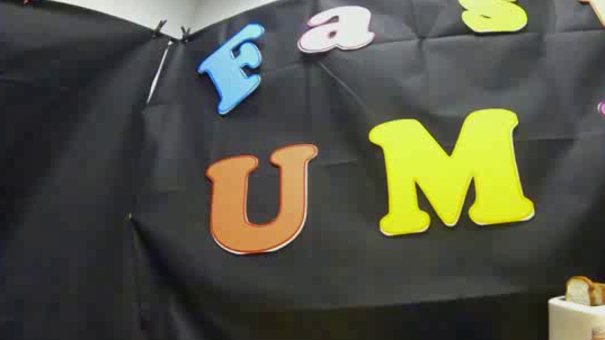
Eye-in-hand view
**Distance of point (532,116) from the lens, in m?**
Point (532,116) sits about 0.734 m away.

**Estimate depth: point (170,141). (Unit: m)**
I'd say 1.071 m.

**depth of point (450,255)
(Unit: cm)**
I'd say 68.8 cm.

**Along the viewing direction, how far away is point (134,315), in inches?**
Close to 33.1 in.

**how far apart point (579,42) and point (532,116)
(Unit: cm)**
That's roughly 35.4 cm.

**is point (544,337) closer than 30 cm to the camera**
Nope.

